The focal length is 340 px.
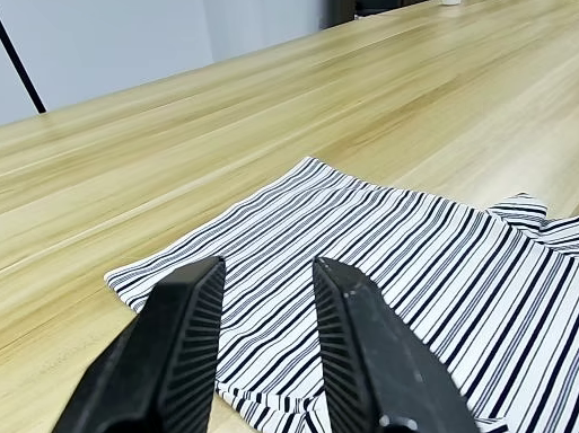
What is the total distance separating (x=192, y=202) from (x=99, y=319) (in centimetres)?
17.7

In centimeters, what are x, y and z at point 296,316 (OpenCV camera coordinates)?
(0.5, 8.2, 27.2)

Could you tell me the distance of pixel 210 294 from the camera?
7.8 cm

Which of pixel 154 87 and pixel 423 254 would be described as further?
pixel 154 87

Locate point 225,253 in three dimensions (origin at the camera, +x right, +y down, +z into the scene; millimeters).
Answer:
(-64, 37, 335)

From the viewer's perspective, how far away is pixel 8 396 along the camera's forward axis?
8.94 inches

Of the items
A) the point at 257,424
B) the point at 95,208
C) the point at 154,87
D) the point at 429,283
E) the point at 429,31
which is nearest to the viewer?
the point at 257,424

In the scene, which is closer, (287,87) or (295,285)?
(295,285)

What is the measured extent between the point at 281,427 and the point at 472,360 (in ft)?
0.46

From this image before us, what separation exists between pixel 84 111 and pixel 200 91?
0.795 feet

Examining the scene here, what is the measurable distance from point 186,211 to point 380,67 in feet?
1.98

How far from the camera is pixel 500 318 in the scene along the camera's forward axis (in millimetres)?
258

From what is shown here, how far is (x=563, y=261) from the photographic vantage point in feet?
0.96

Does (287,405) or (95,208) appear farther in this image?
(95,208)

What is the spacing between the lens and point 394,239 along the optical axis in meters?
0.33

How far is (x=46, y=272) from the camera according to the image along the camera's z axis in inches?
12.97

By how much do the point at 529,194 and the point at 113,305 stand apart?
0.43m

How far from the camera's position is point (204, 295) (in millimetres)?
73

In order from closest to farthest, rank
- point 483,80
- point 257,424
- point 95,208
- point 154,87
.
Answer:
1. point 257,424
2. point 95,208
3. point 483,80
4. point 154,87

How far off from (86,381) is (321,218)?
0.32m

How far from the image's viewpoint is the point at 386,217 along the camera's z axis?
1.178 feet

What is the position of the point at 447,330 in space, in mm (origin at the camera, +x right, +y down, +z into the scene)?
(118, 86, 253)

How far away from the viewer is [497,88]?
2.077 feet
